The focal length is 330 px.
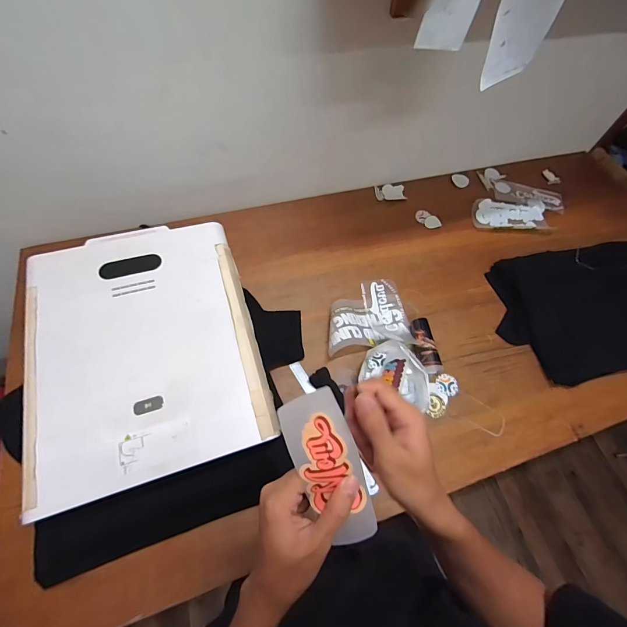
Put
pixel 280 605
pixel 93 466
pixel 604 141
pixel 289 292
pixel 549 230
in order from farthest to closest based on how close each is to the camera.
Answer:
pixel 604 141
pixel 549 230
pixel 289 292
pixel 93 466
pixel 280 605

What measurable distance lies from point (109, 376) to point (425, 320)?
0.721 metres

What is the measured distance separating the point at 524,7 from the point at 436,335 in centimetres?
65.1

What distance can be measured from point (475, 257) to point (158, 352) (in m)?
0.926

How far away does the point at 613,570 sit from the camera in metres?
1.372

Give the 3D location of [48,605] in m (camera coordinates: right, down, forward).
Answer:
(-0.447, 0.491, 0.556)

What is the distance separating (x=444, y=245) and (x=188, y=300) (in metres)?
0.783

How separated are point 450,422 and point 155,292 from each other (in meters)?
0.722

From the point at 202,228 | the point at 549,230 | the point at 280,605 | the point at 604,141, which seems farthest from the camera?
the point at 604,141

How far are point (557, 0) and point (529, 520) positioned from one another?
1.759m

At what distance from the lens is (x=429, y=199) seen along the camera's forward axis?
1.127 meters

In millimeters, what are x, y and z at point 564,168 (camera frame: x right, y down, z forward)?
(927, -536, 1217)

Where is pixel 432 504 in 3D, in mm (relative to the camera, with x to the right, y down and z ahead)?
(102, 163, 281)

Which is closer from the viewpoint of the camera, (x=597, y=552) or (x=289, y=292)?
(x=289, y=292)

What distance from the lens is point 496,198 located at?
114.7 cm

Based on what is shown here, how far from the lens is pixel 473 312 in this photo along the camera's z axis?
0.944 m

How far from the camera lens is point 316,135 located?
107.8 cm

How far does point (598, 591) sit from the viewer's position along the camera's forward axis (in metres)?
1.335

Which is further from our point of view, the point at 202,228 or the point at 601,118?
the point at 601,118

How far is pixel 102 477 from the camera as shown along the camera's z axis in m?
0.518

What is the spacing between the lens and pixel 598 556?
4.574 feet

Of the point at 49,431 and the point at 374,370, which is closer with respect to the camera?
the point at 49,431

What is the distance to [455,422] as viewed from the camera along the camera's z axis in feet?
2.552
